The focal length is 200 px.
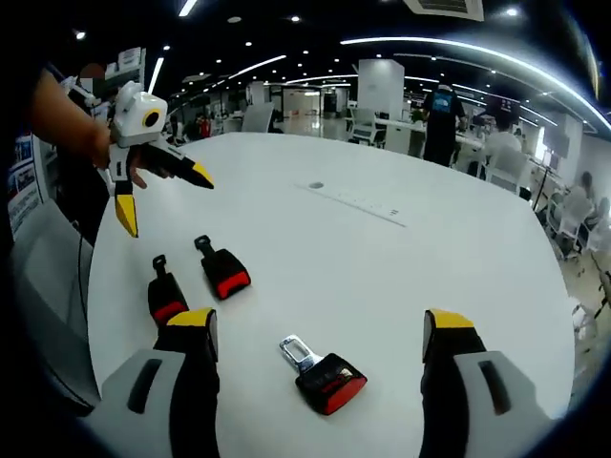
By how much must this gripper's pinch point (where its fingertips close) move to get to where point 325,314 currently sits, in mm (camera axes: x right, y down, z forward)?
(10, 41, 89)

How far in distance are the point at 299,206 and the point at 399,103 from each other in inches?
201.77

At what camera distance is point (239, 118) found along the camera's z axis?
176.16 inches

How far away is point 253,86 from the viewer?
5.305 metres

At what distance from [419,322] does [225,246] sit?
30.8cm

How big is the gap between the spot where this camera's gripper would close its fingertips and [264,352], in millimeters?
98

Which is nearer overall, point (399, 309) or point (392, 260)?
point (399, 309)

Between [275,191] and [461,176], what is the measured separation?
77.1 centimetres

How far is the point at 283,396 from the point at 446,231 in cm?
39.7

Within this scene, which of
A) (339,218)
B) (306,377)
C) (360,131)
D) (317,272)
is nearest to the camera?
(306,377)

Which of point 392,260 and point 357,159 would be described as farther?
point 357,159

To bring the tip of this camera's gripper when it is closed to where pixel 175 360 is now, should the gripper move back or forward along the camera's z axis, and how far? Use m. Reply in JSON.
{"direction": "back", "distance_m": 0.073}

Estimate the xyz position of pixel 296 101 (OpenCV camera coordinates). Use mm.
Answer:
(-511, -3944, 5615)

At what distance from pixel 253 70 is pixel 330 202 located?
717.1 cm

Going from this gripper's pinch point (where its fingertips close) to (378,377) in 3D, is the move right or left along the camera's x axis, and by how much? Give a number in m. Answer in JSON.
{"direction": "right", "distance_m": 0.060}

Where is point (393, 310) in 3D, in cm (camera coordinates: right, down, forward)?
(9.8, 10.3, 21.3)

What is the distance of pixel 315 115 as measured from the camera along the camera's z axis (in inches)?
224.64

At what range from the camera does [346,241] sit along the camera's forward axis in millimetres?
328

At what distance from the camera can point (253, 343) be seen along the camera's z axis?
179 millimetres

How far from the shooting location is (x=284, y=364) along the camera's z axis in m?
0.162

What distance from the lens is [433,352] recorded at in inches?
2.58

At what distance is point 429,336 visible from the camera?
77mm

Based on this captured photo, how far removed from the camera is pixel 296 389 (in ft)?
0.455

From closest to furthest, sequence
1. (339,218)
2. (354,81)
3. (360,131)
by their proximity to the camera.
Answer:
(339,218) → (360,131) → (354,81)

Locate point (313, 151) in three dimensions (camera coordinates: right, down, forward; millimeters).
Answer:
(6, -340, 895)

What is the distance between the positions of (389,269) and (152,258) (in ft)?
1.324

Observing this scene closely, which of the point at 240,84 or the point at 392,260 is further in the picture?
the point at 240,84
